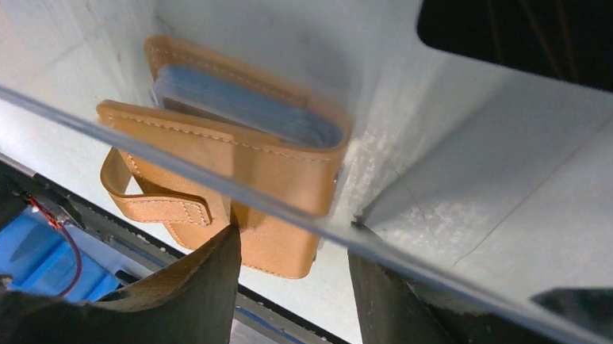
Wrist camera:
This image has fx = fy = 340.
- Taking the strap @ 144,208 as the starting point, is the wallet @ 235,138 up or down in the frame?
- up
- State whether the wallet @ 235,138 appears to the right or left of the fingertips in the image.
- left
- As pictured, is the strap @ 144,208 to the right or the left of the gripper fingers?
- left
